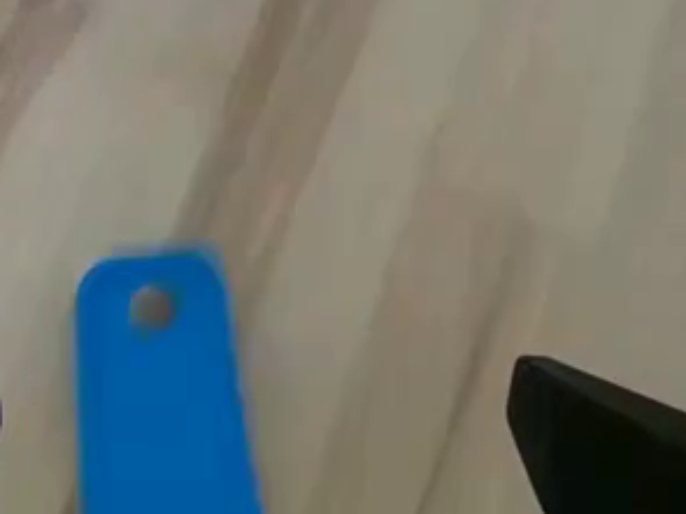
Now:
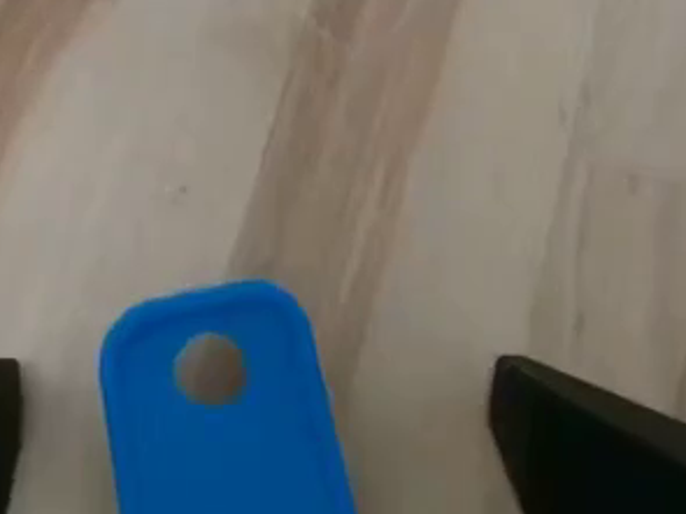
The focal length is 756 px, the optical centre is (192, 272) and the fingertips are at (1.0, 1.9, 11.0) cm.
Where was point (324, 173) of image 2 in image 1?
[244, 176]
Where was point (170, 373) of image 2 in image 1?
[127, 310]
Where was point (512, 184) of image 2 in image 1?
[377, 194]
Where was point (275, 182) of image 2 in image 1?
[208, 180]
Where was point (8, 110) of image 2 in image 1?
[8, 110]
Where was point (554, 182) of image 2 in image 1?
[407, 194]
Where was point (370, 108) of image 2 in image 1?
[282, 131]
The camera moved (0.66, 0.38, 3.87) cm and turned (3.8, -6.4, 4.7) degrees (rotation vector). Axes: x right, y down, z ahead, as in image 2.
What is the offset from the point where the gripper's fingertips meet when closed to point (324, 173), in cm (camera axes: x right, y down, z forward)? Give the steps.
Same point in image 1: (244, 176)
Lens distortion: small
Without the rotation = (244, 176) rotated by (-3.8, 6.4, -4.7) degrees = (323, 218)
Shift in y = 218 − 173 = 45 px
Pixels from centre = 218 − 272 = -54 px
Depth = (focal length × move down − pixels from centre × move ahead) / shift = (756 × 0.38 − (-54) × 3.87) / 45 = (287.28 − (-208.98)) / 45 = 496.26 / 45 = 11.0 cm
Right of the camera = (x − centre x) × depth / focal length = (324 − 192) × 11.0 / 756 = 1.9 cm
Down from the camera = (y − centre y) × depth / focal length = (173 − 272) × 11.0 / 756 = -1.4 cm
From the fingertips = (right, down, depth) − fingertips = (1.9, -1.4, 11.0) − (1.0, 1.9, 11.0) = (0.9, -3.3, 0.0) cm
If I closed now, would that point be between the fingertips? no
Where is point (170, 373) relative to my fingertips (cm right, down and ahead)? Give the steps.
Same point in image 1: (127, 310)
Lens distortion: small
Without the rotation = (127, 310) rotated by (-3.8, 6.4, -4.7) degrees = (217, 362)
Shift in x = 217 − 170 = 47 px
Pixels from centre = 217 − 192 = 25 px
Depth = (focal length × move right − pixels from centre × move ahead) / shift = (756 × 0.66 − 25 × 3.87) / 47 = (498.96 − 96.75) / 47 = 402.21 / 47 = 8.6 cm
Right of the camera = (x − centre x) × depth / focal length = (170 − 192) × 8.6 / 756 = -0.3 cm
Down from the camera = (y − centre y) × depth / focal length = (373 − 272) × 8.6 / 756 = 1.1 cm
From the fingertips = (right, down, depth) − fingertips = (-0.3, 1.1, 8.6) − (1.0, 1.9, 11.0) = (-1.3, -0.8, -2.4) cm
If I closed now, would that point be between the fingertips? maybe
